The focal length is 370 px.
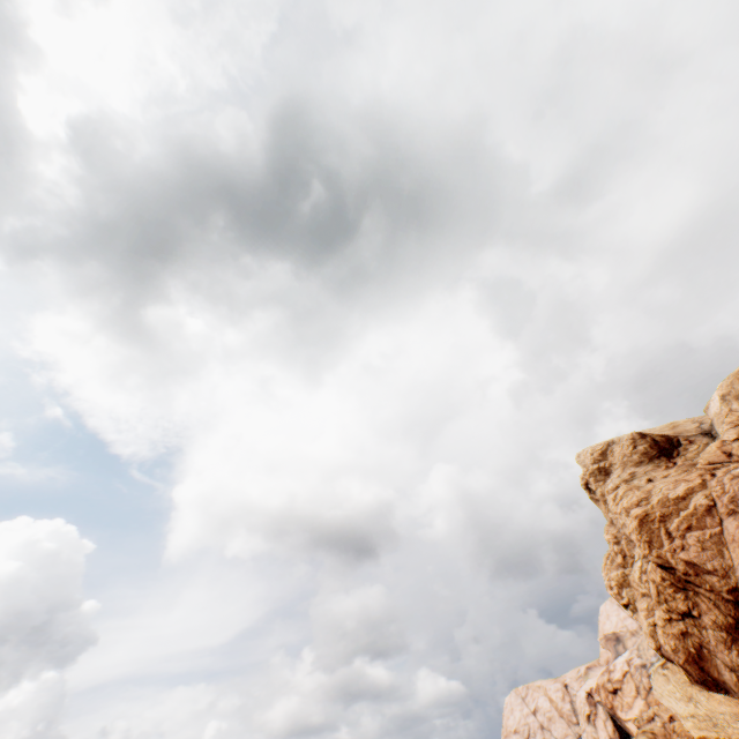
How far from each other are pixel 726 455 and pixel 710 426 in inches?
411

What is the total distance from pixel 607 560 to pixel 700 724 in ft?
184

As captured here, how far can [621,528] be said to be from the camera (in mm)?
30984

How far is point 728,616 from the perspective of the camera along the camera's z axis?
21.7 meters

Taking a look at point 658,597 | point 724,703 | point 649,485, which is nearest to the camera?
point 658,597

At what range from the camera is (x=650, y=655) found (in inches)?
3078

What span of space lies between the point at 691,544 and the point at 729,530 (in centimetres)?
223

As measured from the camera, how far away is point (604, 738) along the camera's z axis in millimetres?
79312

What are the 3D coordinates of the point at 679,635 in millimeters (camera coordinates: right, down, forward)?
(20033, 17197, 23875)

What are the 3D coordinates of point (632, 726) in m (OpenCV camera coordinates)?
(52.70, 71.69, 74.12)

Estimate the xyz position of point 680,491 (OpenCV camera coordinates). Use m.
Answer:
(21.07, 8.25, 25.02)

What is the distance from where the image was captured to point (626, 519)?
1202 inches

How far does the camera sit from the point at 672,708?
62312mm

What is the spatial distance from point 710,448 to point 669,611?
12.7 m

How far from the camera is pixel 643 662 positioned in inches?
3105

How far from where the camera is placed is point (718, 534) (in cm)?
2231

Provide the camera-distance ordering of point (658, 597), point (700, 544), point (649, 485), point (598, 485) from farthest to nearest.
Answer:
point (598, 485)
point (649, 485)
point (658, 597)
point (700, 544)

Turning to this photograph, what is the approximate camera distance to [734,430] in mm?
29328

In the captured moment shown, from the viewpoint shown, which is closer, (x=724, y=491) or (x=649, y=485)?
(x=724, y=491)

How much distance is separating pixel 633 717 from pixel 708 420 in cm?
7815

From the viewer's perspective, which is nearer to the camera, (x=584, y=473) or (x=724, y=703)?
(x=584, y=473)

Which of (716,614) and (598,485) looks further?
(598,485)

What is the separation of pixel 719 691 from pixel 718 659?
94.5 inches
